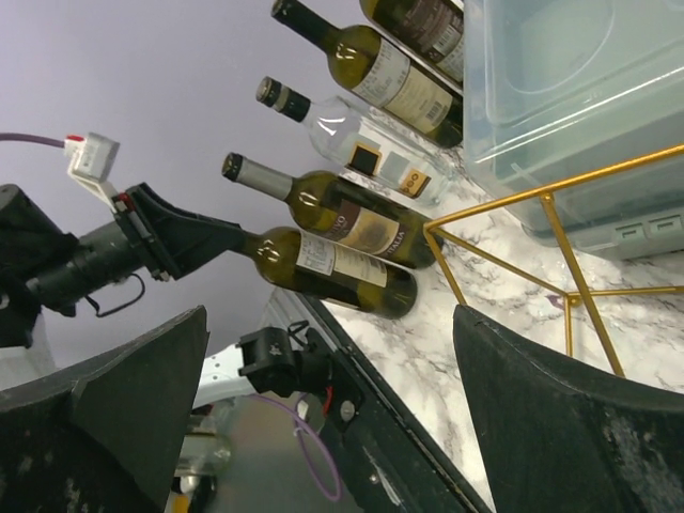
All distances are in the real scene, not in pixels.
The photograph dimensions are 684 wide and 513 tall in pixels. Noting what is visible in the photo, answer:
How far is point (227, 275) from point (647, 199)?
739 millimetres

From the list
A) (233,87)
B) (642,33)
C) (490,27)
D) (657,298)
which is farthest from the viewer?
(233,87)

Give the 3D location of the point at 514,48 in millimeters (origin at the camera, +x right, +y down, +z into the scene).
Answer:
(106, -132, 260)

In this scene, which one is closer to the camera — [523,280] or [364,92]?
[523,280]

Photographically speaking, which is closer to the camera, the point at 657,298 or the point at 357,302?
the point at 657,298

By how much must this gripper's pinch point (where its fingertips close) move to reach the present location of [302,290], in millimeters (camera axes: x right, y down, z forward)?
(-45, 17, 352)

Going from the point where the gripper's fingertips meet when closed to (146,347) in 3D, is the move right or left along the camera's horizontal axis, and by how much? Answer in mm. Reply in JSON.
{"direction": "left", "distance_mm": 44}

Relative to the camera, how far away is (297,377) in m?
0.60

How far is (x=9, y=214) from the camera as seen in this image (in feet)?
1.16

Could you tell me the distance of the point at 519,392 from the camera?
8.9 cm

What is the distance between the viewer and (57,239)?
0.39 m

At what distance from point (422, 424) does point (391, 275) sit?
18.6cm

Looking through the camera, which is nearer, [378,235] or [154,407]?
[154,407]

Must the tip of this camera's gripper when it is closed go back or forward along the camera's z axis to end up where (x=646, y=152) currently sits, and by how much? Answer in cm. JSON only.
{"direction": "forward", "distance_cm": 6.4}

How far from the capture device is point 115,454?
91 mm

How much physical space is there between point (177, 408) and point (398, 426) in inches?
18.14

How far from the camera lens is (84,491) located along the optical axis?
80 millimetres

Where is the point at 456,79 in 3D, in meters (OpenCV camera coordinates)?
(0.148, -0.239, 0.554)

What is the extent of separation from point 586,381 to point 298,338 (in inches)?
28.30

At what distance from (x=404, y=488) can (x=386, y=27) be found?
55.1 cm

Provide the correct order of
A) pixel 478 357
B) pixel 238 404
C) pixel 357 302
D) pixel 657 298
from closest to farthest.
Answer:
pixel 478 357 → pixel 657 298 → pixel 357 302 → pixel 238 404

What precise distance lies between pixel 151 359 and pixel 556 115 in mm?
224

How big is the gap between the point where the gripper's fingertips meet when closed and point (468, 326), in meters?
0.05

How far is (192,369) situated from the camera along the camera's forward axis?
0.441ft

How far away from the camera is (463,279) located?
51.3cm

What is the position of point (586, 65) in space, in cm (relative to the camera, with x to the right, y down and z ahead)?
(12.6, -10.1, 21.6)

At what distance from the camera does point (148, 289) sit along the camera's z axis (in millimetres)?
797
